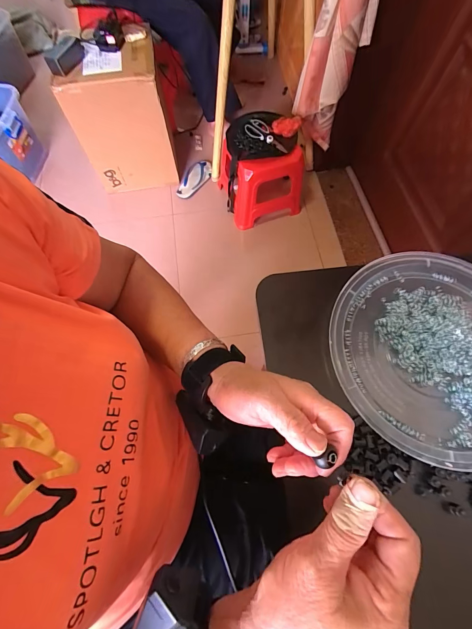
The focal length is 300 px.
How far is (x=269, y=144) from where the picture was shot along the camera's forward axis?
112.4cm

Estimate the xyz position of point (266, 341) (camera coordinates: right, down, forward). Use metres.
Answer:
(0.035, 0.032, 0.347)

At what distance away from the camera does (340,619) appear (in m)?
0.159

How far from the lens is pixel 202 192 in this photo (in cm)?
140.3

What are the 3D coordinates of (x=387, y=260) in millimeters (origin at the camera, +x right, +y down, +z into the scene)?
(188, -67, 368)

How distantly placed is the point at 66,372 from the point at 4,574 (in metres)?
0.114

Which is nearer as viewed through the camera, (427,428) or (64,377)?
(64,377)

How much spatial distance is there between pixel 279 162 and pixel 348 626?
1169 millimetres

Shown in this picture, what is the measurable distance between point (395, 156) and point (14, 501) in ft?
4.836

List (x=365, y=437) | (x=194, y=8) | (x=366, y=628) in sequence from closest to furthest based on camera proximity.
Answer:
(x=366, y=628), (x=365, y=437), (x=194, y=8)

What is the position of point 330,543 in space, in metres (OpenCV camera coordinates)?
(0.056, 0.135, 0.175)

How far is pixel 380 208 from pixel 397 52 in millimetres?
533

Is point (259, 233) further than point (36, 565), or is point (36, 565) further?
point (259, 233)

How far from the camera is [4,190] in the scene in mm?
188

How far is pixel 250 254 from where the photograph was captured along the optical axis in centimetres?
135.3

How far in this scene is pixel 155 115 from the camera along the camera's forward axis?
1.160 meters

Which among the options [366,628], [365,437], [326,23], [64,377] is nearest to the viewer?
[366,628]

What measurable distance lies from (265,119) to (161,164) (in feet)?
1.622

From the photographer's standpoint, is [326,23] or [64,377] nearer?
[64,377]

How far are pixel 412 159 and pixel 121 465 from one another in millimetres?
1331

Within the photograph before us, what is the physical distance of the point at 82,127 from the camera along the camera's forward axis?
1.133 metres

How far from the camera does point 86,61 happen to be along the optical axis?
1.064m

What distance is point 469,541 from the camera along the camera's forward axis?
0.403 metres
